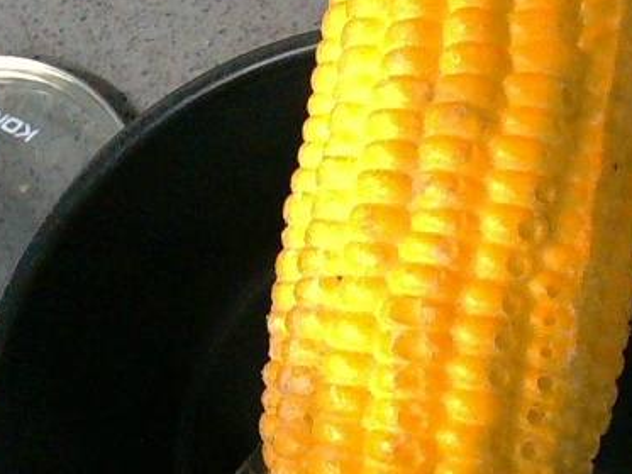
Straight-line distance, the surface at [219, 336] to the surface at [90, 198]? Measure in millimeters.
Roughly 73 mm in a straight line.
Judging by depth only, is the surface at [507, 100] nearer to the viewer than the surface at [219, 336]?
yes
Let me know the depth of the surface at [149, 435]. Measure in millimeters.
Looks like 186 mm.
how far the surface at [590, 158] from the surface at [507, 100]
Measure in millimeters.
They're about 12 mm apart.
I need to know if the surface at [509, 293] is closer than 40 mm to the camera.
no
Kindly provide the distance between the surface at [149, 435] and the surface at [541, 188]. Measure in millimeters.
Approximately 145 mm.
